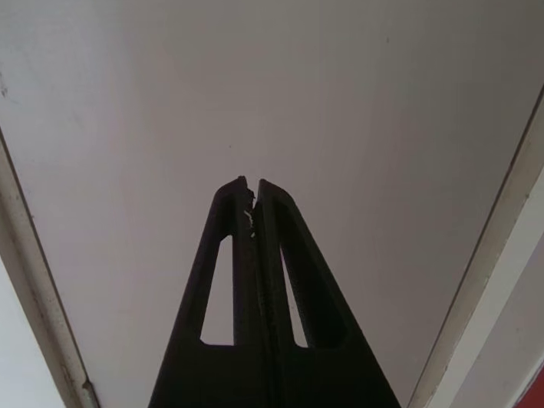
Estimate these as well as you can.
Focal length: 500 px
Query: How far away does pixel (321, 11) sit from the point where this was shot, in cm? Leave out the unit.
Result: 41.6
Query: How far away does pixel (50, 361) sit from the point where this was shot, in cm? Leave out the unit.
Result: 65.5
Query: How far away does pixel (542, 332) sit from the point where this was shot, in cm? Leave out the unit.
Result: 64.7
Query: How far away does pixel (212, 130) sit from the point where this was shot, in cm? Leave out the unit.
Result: 47.5
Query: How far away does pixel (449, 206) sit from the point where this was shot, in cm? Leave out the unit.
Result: 56.0
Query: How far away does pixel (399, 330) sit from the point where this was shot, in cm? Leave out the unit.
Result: 69.5
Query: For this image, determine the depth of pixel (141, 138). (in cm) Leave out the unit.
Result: 47.2
